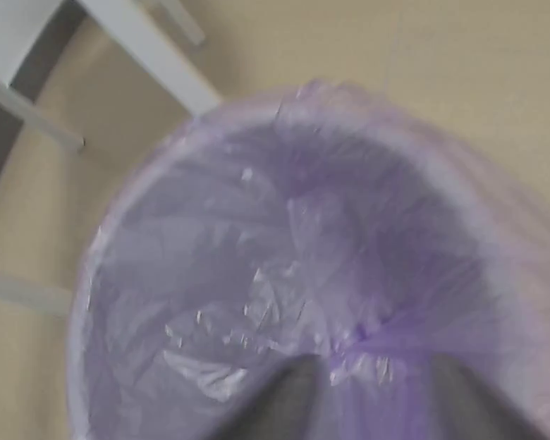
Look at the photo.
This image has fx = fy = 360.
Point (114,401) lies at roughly 18 cm from the camera.
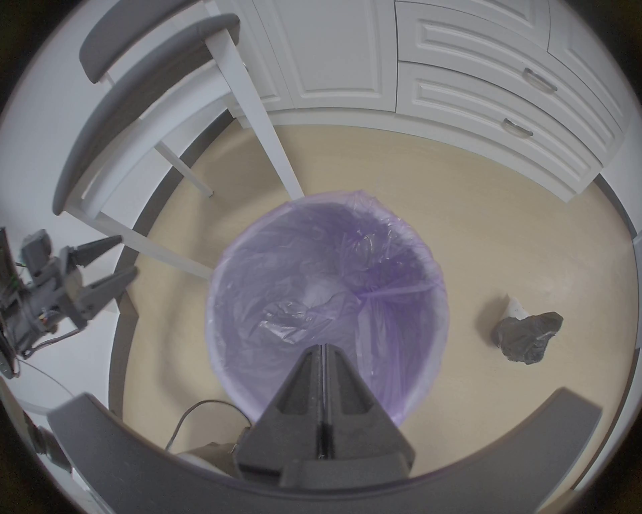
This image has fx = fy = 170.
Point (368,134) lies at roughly 55 cm from the camera.
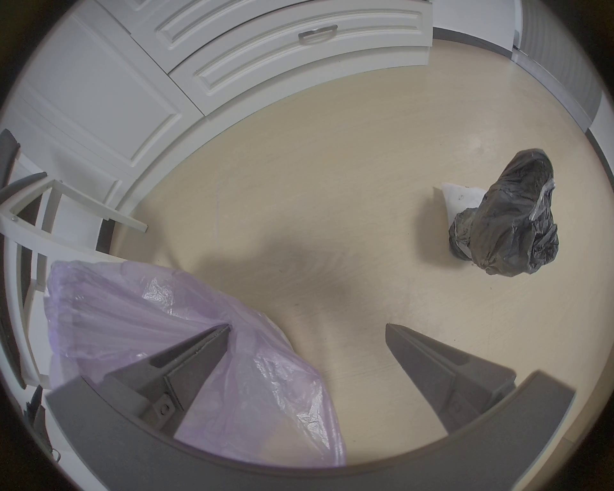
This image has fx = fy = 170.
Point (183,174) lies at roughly 46 cm from the camera.
